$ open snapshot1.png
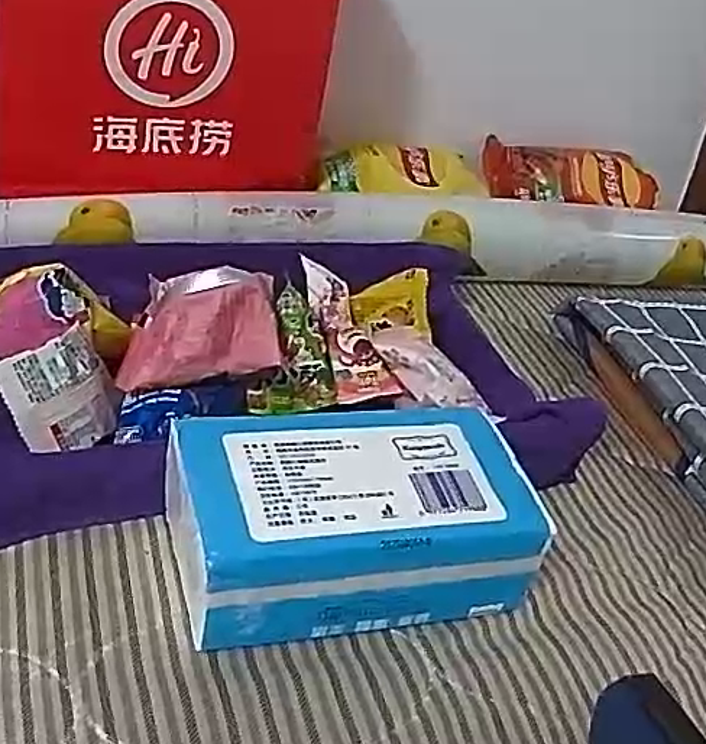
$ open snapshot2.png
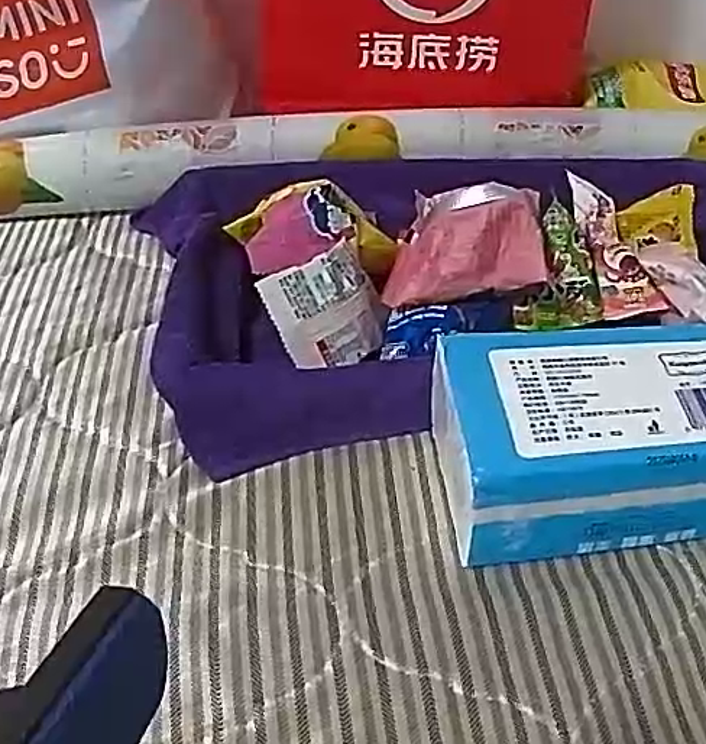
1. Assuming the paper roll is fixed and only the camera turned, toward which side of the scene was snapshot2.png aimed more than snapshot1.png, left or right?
left
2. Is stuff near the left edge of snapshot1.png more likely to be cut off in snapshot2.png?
no
